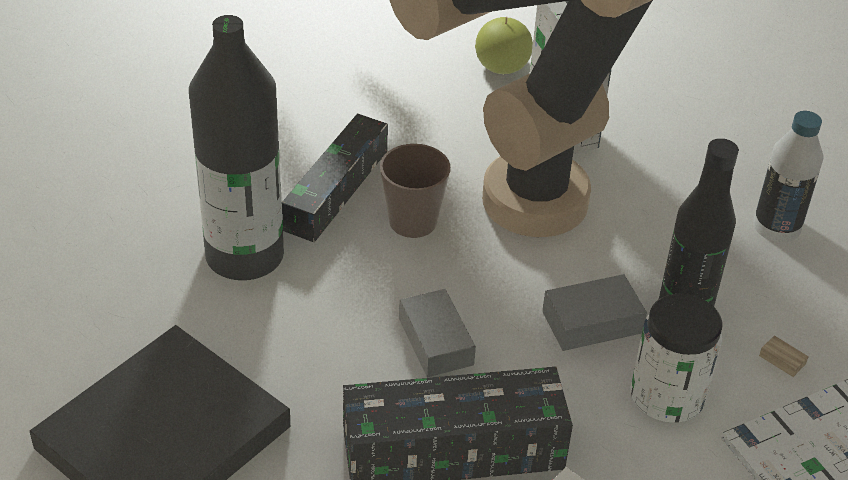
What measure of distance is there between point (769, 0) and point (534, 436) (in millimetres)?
915

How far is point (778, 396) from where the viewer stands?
1.454m

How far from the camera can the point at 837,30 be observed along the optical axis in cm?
193.1

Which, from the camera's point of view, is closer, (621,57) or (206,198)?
(206,198)

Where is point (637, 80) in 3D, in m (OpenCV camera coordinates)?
(0.279, -0.208, 1.833)

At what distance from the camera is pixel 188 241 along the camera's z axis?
1.588 meters

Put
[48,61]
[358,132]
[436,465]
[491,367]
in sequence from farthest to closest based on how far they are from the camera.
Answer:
[48,61] > [358,132] > [491,367] > [436,465]

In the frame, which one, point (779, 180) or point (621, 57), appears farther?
point (621, 57)

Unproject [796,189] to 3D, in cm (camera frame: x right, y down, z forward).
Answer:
(41.5, -5.6, 156.4)

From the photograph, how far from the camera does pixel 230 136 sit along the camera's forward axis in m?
1.404

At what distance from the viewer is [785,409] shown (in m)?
1.429

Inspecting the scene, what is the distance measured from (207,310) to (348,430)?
0.885 feet

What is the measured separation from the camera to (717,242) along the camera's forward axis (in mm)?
1428

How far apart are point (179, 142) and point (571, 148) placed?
483 millimetres

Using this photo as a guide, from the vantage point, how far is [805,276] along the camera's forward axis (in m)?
1.583

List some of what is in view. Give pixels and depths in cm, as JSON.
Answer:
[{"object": "box", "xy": [163, 418], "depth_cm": 136.7}]

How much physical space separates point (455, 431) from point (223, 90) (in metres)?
0.402

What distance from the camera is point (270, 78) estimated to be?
1.414 metres
